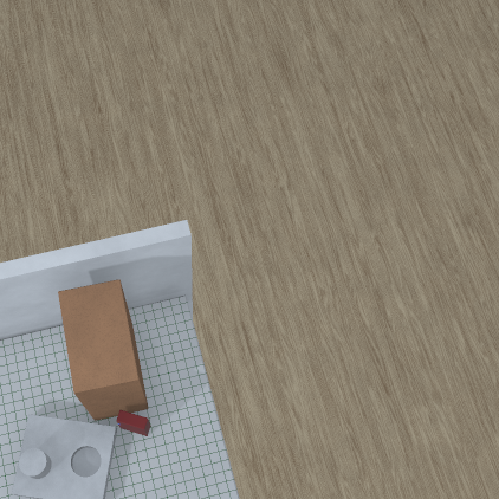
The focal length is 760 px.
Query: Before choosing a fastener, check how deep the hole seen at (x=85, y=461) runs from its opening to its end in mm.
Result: about 14 mm
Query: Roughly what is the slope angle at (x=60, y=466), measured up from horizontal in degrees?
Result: about 0 degrees
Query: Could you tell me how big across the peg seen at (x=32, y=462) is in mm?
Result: about 33 mm
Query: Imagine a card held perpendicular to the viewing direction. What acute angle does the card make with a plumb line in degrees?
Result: about 68 degrees
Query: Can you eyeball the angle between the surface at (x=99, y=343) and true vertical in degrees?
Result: about 90 degrees
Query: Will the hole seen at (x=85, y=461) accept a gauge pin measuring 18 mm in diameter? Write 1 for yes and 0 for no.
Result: 1
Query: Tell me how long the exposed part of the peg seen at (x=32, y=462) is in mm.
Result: about 35 mm
